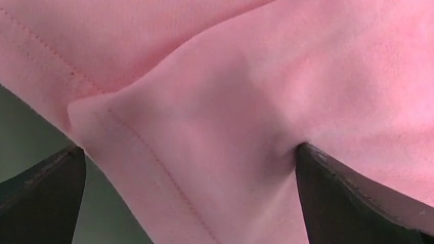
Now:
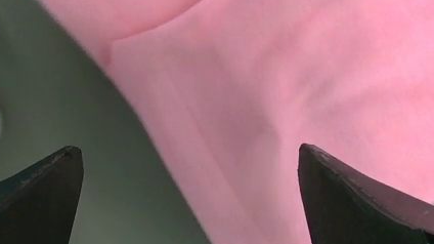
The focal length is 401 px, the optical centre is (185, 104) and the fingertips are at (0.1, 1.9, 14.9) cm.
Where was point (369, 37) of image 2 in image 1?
[368, 82]
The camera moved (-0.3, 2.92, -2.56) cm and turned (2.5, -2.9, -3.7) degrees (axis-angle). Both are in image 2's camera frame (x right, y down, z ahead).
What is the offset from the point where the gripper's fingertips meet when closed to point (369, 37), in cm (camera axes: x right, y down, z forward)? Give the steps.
Match in image 1: (368, 82)
Lens distortion: small
Corrected for the turn = (368, 82) rotated by (-2.5, 2.9, 3.7) degrees = (393, 112)
Shift in y = 112 - 37 = 75 px
Pixels from centre = 112 - 104 = 8 px
Depth = (focal length * move down - pixels from centre * move ahead) / shift = (401 * 2.92 - 8 * (-2.56)) / 75 = (1170.92 - (-20.48)) / 75 = 1191.4 / 75 = 15.9 cm
Right of the camera = (x - centre x) * depth / focal length = (369 - 185) * 15.9 / 401 = 7.3 cm
Down from the camera = (y - centre y) * depth / focal length = (37 - 104) * 15.9 / 401 = -2.7 cm
From the fingertips = (right, down, depth) - fingertips = (7.3, -2.7, 15.9) - (0.1, 1.9, 14.9) = (7.2, -4.6, 1.0) cm
Between the fingers? no
